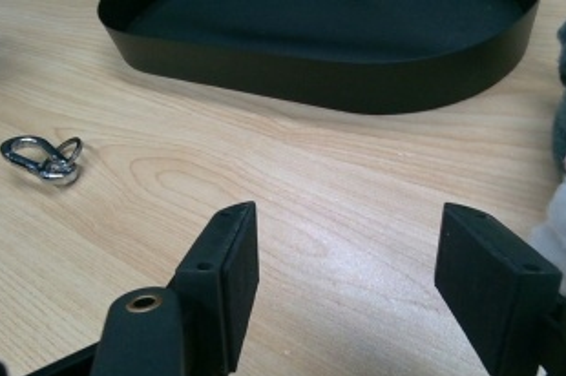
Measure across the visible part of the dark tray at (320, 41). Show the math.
Physical size ~ 24.3 cm
Edges: (123, 56), (521, 56)
Apparent size = 521 - 123 = 398 px
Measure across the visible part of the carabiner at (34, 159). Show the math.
Physical size ~ 3.5 cm
Edges: (4, 158), (73, 161)
Apparent size = sqrt((73 - 4)**2 + (161 - 158)**2) = 69 px
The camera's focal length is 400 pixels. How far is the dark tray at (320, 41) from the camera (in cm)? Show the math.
Depth = focal length * physical size / apparent size = 400 * 24.3 / 398 = 24.4 cm
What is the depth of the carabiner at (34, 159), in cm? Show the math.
Depth = focal length * physical size / apparent size = 400 * 3.5 / 69 = 20.3 cm
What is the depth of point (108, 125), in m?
0.238
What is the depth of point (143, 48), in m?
0.247
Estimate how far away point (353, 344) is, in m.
0.134
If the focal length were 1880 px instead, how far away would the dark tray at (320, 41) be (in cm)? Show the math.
Depth = focal length * physical size / apparent size = 1880 * 24.3 / 398 = 114.8 cm
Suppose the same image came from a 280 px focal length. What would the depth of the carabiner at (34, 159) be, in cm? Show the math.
Depth = focal length * physical size / apparent size = 280 * 3.5 / 69 = 14.2 cm
